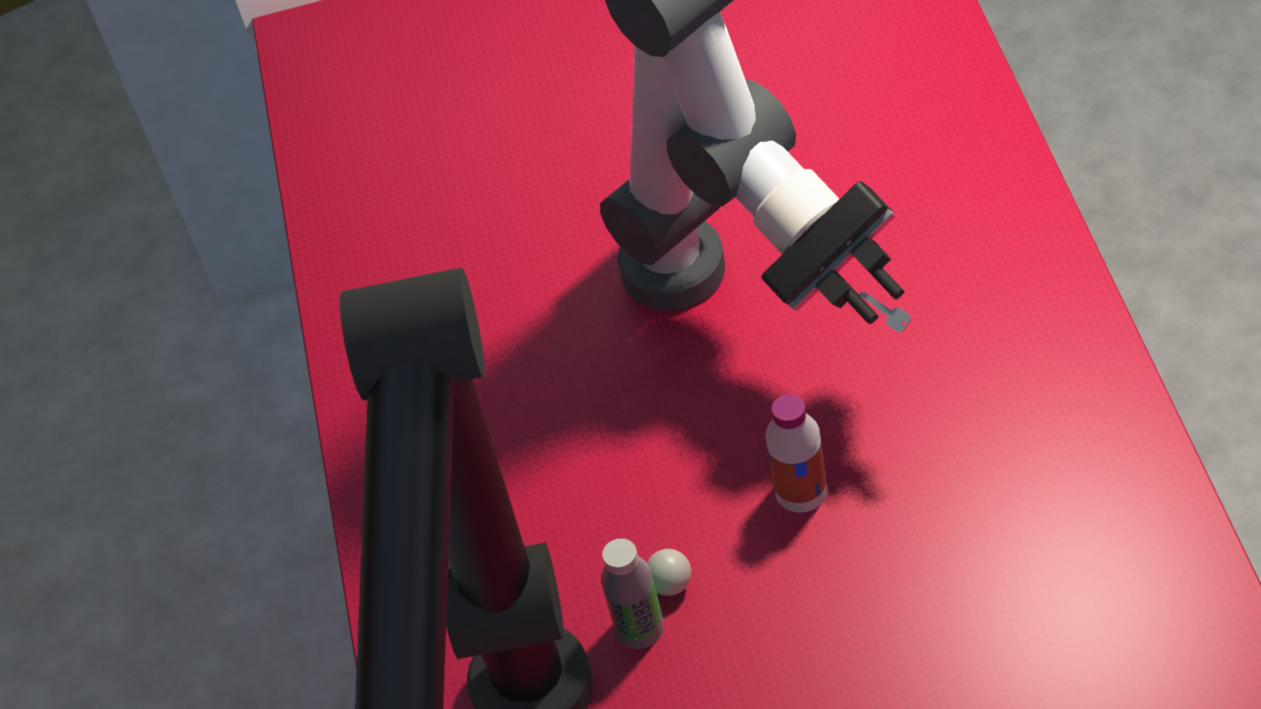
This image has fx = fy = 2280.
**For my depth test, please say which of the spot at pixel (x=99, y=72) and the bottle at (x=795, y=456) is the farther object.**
Comparing how far the spot at pixel (x=99, y=72) and the bottle at (x=795, y=456) are from the camera, the farther is the spot at pixel (x=99, y=72).

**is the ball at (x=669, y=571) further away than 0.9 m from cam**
yes

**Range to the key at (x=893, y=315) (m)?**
The key at (x=893, y=315) has a depth from the camera of 2.07 m.

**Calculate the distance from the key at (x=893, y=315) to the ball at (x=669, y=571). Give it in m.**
The direct distance between the key at (x=893, y=315) and the ball at (x=669, y=571) works out to 0.31 m.

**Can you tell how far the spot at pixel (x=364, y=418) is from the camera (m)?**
From the lens, the spot at pixel (x=364, y=418) is about 2.30 m away.

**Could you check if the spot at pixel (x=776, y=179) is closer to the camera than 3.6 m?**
yes

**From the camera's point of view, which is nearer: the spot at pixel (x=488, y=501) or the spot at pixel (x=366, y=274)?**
The spot at pixel (x=488, y=501) and the spot at pixel (x=366, y=274) differ in depth, and the closer of them is the spot at pixel (x=488, y=501).

